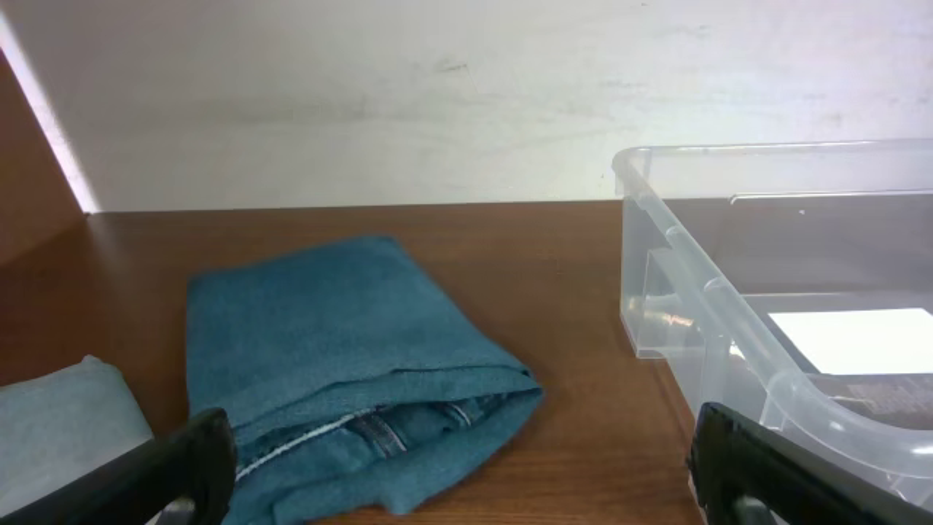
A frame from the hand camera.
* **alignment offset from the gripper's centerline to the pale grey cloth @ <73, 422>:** left 8.9 inches / down 5.0 inches
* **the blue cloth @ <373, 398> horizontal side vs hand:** left
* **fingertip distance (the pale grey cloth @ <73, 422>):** 11.5 inches
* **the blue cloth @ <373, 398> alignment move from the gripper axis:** left 2.0 inches / down 4.3 inches
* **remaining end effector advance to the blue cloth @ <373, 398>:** 5.1 inches
